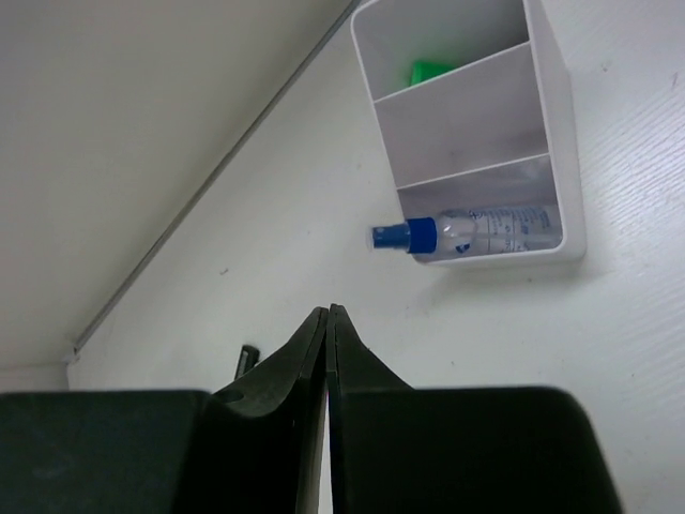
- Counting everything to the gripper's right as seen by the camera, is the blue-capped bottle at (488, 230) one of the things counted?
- Yes
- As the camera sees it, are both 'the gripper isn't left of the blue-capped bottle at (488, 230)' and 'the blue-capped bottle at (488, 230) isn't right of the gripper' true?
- No
